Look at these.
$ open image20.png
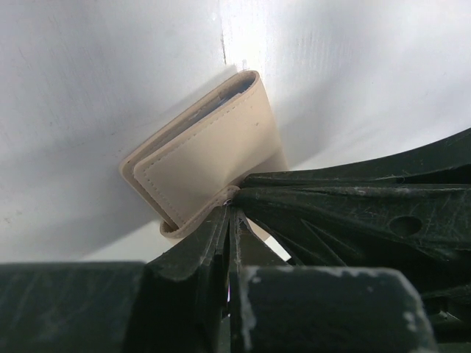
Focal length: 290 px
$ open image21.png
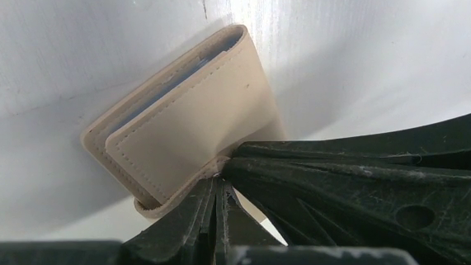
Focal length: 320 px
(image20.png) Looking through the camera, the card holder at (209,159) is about 13 cm away.
